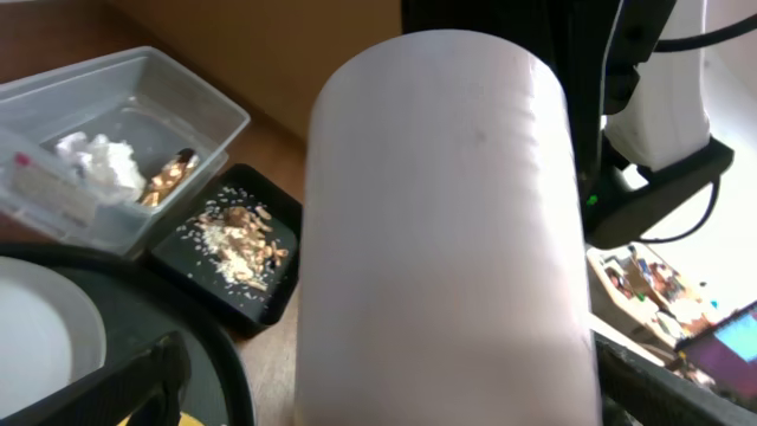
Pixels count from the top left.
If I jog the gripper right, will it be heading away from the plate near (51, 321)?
Yes.
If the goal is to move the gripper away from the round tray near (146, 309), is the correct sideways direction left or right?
Right.
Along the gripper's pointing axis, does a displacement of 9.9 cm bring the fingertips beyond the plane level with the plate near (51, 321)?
No.
